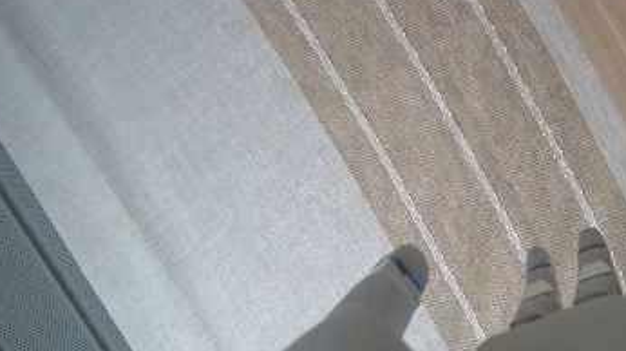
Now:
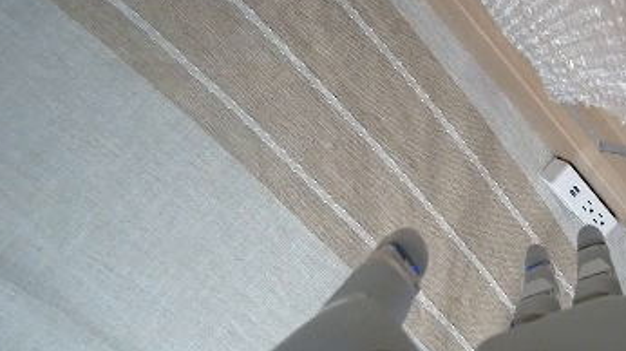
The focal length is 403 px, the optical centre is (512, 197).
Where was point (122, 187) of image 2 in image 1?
[263, 197]
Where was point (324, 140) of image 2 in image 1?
[451, 196]
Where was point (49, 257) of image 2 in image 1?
[192, 246]
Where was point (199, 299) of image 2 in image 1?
[297, 325]
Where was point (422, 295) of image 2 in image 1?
out of view
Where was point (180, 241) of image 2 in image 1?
[295, 263]
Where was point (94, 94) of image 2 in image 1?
[265, 108]
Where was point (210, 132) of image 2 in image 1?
[348, 164]
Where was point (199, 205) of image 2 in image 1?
[321, 232]
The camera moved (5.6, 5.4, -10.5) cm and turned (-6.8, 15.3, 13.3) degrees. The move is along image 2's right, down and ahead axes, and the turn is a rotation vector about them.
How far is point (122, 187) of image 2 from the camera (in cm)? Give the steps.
In image 1: (263, 197)
Lens distortion: small
Without the rotation = (263, 197) rotated by (6.8, -15.3, -13.3) degrees = (84, 229)
Parallax in y = 229 - 187 = 42 px
Pixels from centre = 229 - 197 = 32 px
Depth = (focal length * move down - pixels from centre * move ahead) / parallax = (403 * 5.4 - 32 * (-10.5)) / 42 = (2176.2 - (-336)) / 42 = 2512.2 / 42 = 59.8 cm
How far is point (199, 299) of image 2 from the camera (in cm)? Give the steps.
In image 1: (297, 325)
Lens distortion: small, but non-square pixels can throw off triangulation
Depth by eye ≈ 64.3 cm
